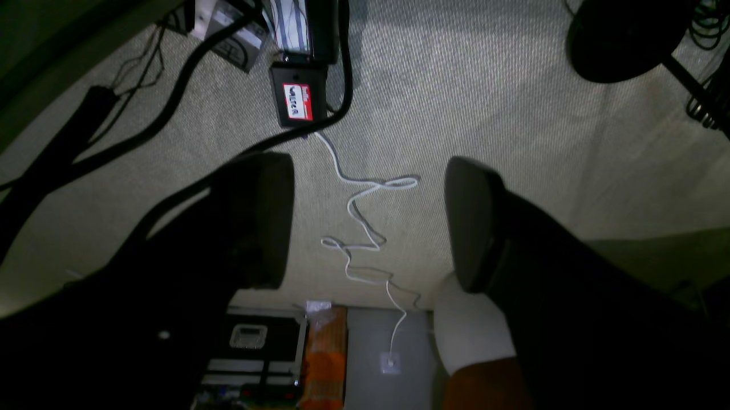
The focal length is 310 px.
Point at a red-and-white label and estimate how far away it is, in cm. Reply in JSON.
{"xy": [297, 98], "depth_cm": 58.4}
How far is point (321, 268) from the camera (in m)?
1.185
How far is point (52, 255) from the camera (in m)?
1.146
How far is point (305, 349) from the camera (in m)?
1.322
